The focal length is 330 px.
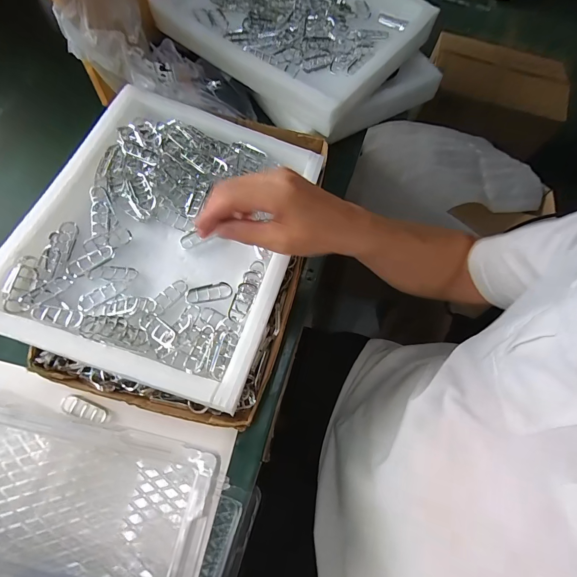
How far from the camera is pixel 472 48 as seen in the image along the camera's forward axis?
4.376 feet

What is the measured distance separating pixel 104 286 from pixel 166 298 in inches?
2.65

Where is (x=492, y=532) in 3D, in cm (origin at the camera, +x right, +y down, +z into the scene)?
(16.1, 19.4, 25.0)

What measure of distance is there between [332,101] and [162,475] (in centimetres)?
48.5

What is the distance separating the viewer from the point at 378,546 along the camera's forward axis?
328 mm

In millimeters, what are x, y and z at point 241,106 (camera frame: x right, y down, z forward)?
(-74, -284, 534)

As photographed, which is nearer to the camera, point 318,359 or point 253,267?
point 253,267

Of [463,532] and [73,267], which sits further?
[73,267]

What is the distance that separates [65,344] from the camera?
1.024 ft

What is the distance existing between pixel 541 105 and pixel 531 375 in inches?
55.80

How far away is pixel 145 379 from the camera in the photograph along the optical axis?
12.04 inches

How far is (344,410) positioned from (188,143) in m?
0.429

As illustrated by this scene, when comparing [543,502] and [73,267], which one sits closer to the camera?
[543,502]

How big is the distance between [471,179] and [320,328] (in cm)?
69.4

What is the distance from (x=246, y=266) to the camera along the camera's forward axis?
1.285 feet

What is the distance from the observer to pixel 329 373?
0.656 m

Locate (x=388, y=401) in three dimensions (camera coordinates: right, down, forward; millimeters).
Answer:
(139, 159, 449)

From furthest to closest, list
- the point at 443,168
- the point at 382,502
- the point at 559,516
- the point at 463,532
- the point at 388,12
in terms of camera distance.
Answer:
the point at 443,168
the point at 388,12
the point at 382,502
the point at 463,532
the point at 559,516

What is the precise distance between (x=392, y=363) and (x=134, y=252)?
0.409m

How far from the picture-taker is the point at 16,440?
0.290 m

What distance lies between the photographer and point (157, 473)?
29.2 cm

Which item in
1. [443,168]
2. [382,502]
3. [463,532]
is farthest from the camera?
[443,168]

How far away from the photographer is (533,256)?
1.094 ft
